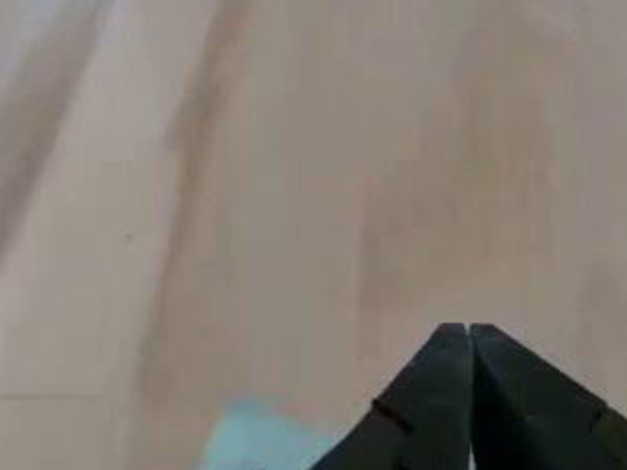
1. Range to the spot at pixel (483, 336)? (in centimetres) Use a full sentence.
From the lens, the spot at pixel (483, 336) is about 9.8cm away.
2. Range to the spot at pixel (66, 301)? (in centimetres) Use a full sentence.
From the lens, the spot at pixel (66, 301) is about 17.1cm away.
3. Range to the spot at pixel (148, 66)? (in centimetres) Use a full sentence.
From the lens, the spot at pixel (148, 66) is about 22.1cm away.
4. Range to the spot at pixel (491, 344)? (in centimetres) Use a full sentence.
From the lens, the spot at pixel (491, 344) is about 9.4cm away.
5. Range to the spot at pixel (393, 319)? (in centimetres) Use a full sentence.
From the lens, the spot at pixel (393, 319) is about 15.2cm away.
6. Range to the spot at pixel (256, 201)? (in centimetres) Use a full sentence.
From the lens, the spot at pixel (256, 201) is about 18.0cm away.
